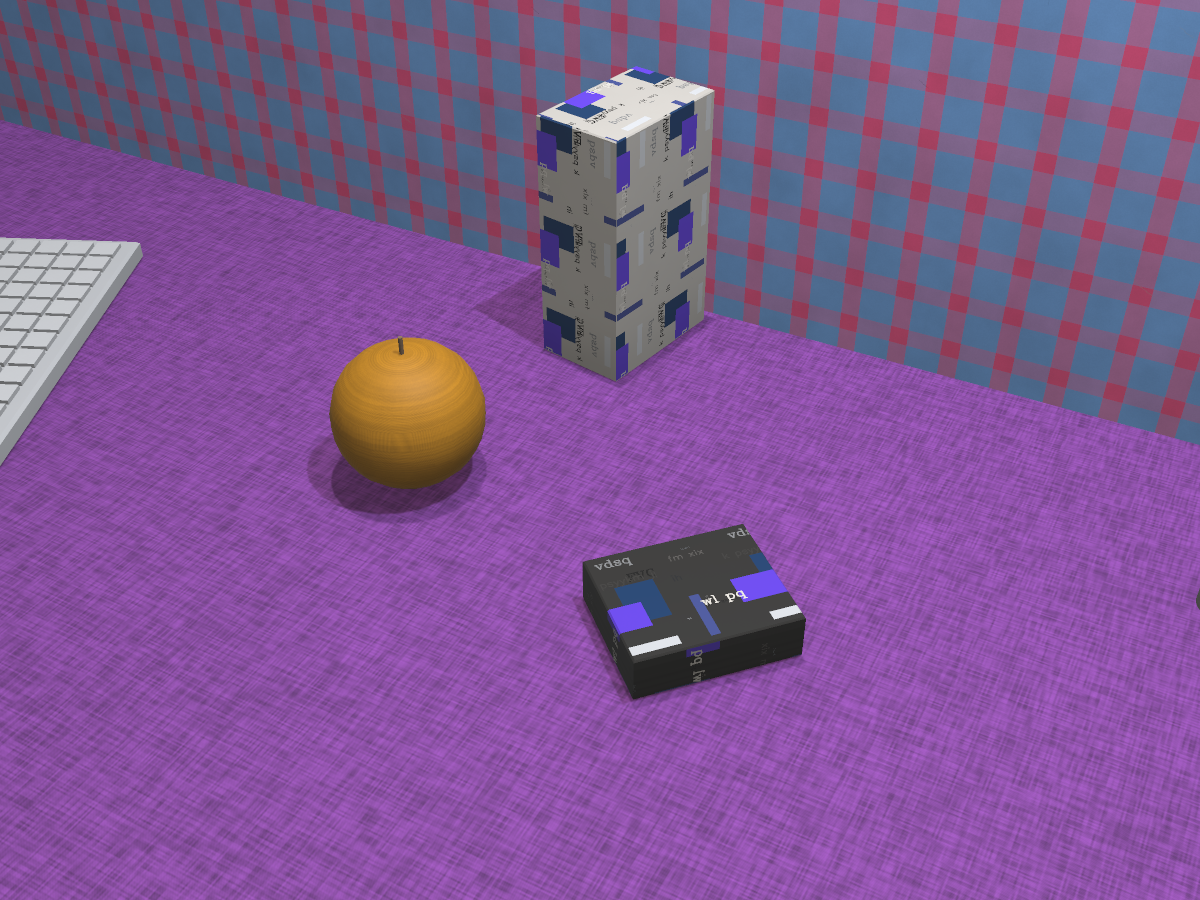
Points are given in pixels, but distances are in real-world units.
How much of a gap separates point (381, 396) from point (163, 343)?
0.239m

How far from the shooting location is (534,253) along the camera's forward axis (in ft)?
3.852

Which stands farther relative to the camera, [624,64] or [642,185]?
[624,64]

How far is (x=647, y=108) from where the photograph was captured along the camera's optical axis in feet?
2.563

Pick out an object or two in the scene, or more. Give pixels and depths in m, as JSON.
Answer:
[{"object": "box", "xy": [691, 610], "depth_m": 0.648}]

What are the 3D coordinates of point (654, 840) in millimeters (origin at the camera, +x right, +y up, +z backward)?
(23, -163, -576)

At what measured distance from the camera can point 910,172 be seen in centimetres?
96.7

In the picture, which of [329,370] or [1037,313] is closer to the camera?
[329,370]

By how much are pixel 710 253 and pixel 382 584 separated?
1.601 feet

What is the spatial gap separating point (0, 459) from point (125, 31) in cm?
63.2

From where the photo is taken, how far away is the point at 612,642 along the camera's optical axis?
652mm

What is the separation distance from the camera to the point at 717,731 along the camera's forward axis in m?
0.622

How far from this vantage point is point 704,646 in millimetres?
632

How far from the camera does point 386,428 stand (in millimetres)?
711

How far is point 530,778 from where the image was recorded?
23.69 inches

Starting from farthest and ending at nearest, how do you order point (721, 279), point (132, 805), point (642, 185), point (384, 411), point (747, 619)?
point (721, 279) → point (642, 185) → point (384, 411) → point (747, 619) → point (132, 805)

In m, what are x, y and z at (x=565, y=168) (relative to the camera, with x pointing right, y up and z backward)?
(-0.020, 0.159, -0.781)

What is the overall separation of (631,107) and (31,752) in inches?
18.03
